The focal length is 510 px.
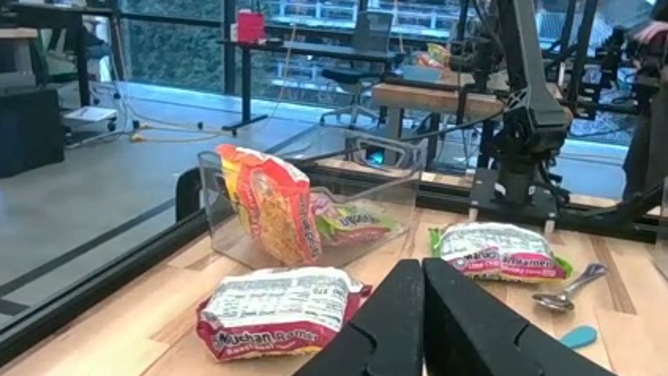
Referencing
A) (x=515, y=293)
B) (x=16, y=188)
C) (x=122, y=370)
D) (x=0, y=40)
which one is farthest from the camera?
(x=0, y=40)

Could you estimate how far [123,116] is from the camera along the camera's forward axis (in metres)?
4.848

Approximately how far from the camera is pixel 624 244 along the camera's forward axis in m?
0.662

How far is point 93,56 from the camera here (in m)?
4.875

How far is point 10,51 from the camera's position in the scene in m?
3.666

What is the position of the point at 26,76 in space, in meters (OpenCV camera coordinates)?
(-2.118, -0.769, 3.728)

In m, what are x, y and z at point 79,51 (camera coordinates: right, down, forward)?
(-2.083, -1.126, 4.413)

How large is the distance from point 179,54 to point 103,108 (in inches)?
36.05

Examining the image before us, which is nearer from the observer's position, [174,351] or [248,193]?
[174,351]

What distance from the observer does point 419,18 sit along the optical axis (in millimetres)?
4358

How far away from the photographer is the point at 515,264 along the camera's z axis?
52.6 cm

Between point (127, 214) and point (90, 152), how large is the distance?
1379 millimetres

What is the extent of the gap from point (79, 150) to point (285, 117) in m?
1.749

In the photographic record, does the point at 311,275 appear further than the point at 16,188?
No

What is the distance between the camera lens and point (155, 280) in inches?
20.51

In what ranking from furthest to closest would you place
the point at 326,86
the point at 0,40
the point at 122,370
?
the point at 326,86
the point at 0,40
the point at 122,370

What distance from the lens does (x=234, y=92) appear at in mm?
5024

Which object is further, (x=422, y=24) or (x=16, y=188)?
(x=422, y=24)

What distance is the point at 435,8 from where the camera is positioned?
14.130 ft

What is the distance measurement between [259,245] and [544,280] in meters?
0.302

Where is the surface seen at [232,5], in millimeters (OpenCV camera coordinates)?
(-914, -1672, 4802)

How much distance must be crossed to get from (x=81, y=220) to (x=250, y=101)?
2393 mm

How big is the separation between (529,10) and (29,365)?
68.2 centimetres
